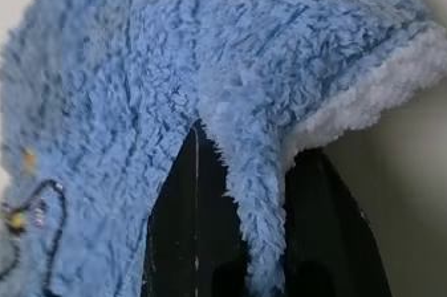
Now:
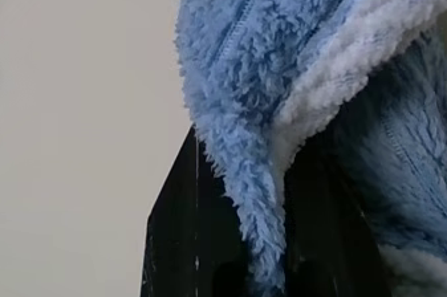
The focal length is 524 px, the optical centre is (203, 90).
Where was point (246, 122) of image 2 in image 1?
moved
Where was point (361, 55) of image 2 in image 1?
moved
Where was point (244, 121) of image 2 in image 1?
moved
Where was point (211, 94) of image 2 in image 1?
moved
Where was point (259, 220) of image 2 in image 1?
moved
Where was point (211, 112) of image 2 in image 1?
moved
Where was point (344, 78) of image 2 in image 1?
moved
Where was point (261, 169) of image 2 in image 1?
moved
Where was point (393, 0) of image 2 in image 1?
moved
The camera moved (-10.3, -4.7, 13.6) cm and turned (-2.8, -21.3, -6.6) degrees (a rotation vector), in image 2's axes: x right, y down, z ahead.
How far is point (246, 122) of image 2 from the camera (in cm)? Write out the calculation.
In image 1: it moved, so can't triangulate
Depth by eye ~ 8.9 cm
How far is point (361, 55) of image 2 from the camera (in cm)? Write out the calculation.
In image 1: it moved, so can't triangulate
Depth by eye ~ 8.9 cm
